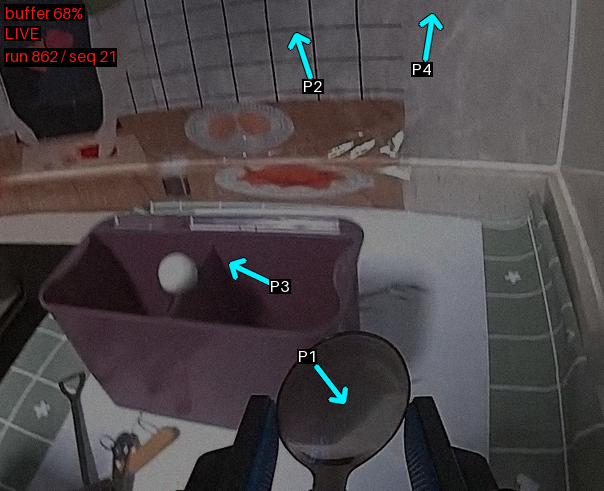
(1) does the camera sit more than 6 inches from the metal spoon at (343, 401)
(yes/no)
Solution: no
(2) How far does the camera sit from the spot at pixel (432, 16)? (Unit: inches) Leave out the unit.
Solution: 14.9
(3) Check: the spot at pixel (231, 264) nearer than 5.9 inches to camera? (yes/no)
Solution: no
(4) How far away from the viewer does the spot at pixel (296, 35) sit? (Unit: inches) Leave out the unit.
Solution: 16.5
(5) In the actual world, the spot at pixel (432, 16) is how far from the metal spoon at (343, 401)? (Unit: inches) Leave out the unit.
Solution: 14.3
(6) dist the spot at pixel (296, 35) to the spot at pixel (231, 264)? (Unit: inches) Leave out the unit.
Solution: 9.1
